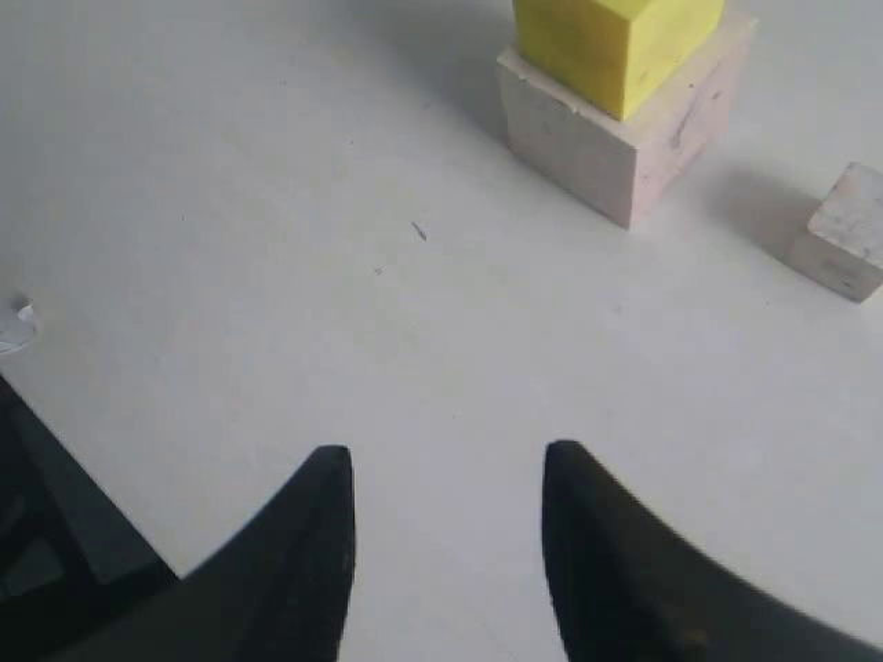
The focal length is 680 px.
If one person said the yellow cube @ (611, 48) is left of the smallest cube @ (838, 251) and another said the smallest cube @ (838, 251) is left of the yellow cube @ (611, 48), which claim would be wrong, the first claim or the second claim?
the second claim
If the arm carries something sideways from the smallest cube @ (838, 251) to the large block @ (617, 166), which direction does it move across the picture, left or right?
left
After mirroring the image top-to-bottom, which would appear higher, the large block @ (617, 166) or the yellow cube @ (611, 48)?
the large block
